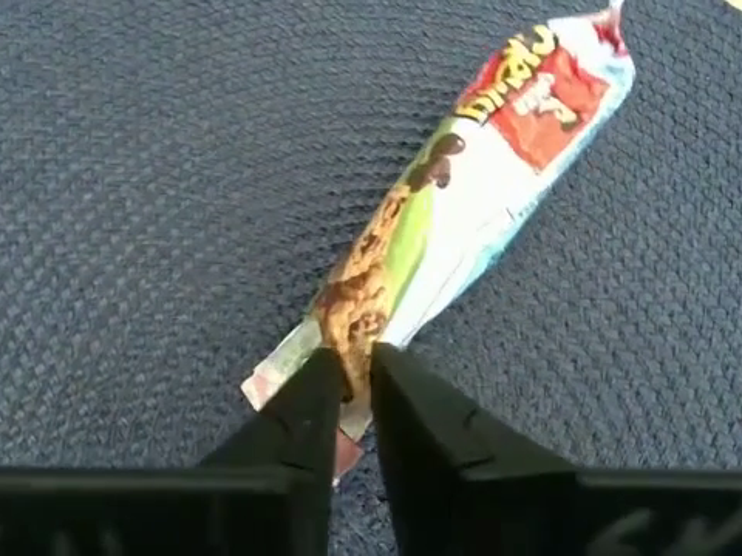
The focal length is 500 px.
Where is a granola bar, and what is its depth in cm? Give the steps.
Location: (466, 184)
Opposite edges: (397, 180), (499, 256)
Apparent span = √((499 - 397)² + (256 - 180)²) = 127 px
Actual span ≈ 3.1 cm
Depth = focal length × actual span / apparent span = 500 × 3.1 / 127 = 12.2 cm
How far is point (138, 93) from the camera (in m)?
0.151
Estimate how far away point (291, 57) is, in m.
0.154
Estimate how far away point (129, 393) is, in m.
0.131
